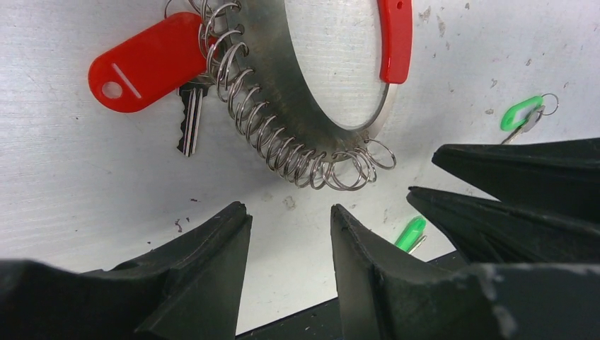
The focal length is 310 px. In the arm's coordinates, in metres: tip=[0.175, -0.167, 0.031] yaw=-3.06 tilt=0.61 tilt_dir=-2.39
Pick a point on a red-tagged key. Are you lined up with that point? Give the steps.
Red-tagged key: pixel (141, 60)
Spot straight below the gripper: (267, 184)
Gap right in the picture ≈ -0.048 m
Gap up in the picture ≈ 0.069 m
Picture right, in the arm's axes = (cos(yaw), sin(yaw)) = (cos(-3.06), sin(-3.06)) = (-0.997, -0.082)
Picture up, in the arm's axes = (-sin(yaw), cos(yaw)) = (0.082, -0.997)
Move = gap right × picture right + gap up × picture up = -0.048 × (-0.997, -0.082) + 0.069 × (0.082, -0.997) = (0.054, -0.065) m
Target = tip + move = (0.175, -0.167) + (0.054, -0.065) = (0.229, -0.232) m
Length of the move = √(0.054² + (-0.065)²) = 0.085 m
Lined up (within 0.02 m)? 0.085 ≥ 0.02, so no
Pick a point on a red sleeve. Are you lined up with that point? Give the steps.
Red sleeve: pixel (395, 35)
Spot straight below the gripper: (267, 184)
Gap right in the picture ≈ 0.071 m
Gap up in the picture ≈ 0.072 m
Picture right, in the arm's axes = (cos(yaw), sin(yaw)) = (cos(-3.06), sin(-3.06)) = (-0.997, -0.082)
Picture up, in the arm's axes = (-sin(yaw), cos(yaw)) = (0.082, -0.997)
Move = gap right × picture right + gap up × picture up = 0.071 × (-0.997, -0.082) + 0.072 × (0.082, -0.997) = (-0.065, -0.078) m
Target = tip + move = (0.175, -0.167) + (-0.065, -0.078) = (0.110, -0.245) m
Length of the move = √((-0.065)² + (-0.078)²) = 0.102 m
Lined up (within 0.02 m)? 0.102 ≥ 0.02, so no
